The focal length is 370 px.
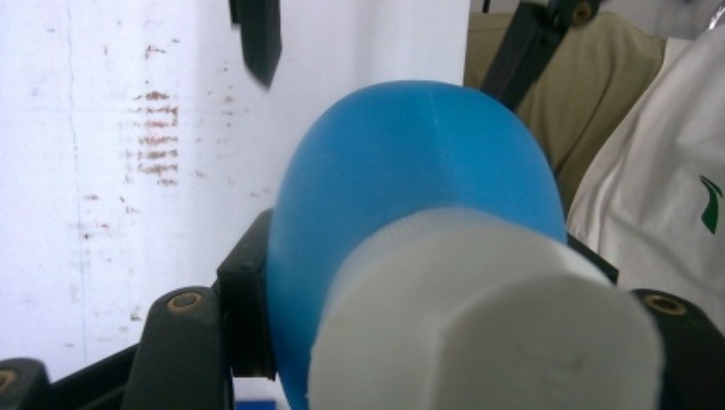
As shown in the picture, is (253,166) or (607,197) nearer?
(253,166)

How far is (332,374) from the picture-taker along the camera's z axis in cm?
6.1

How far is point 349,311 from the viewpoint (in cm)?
6.2

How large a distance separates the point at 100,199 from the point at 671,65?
537mm

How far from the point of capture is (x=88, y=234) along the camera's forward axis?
0.961 ft

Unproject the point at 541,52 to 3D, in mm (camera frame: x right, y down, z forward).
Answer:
(63, -55, 131)

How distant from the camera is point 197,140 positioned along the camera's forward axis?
0.290m

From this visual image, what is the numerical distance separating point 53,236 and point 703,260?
544 millimetres

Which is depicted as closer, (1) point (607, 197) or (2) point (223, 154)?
(2) point (223, 154)

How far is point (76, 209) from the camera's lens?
0.290 m

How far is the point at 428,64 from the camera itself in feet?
0.971

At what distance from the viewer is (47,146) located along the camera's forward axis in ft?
0.926

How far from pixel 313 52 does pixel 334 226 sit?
241 millimetres

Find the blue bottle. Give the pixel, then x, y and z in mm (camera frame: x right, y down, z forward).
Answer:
(411, 187), at (10, -4, 80)

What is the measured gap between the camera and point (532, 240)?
6.3 cm

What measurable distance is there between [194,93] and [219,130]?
3.4 cm

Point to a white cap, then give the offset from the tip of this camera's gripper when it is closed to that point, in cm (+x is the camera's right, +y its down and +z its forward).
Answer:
[477,325], offset (0.8, 1.1, -5.8)

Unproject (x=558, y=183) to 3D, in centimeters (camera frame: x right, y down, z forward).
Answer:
(23.0, -2.6, 43.5)

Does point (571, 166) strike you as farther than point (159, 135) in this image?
Yes
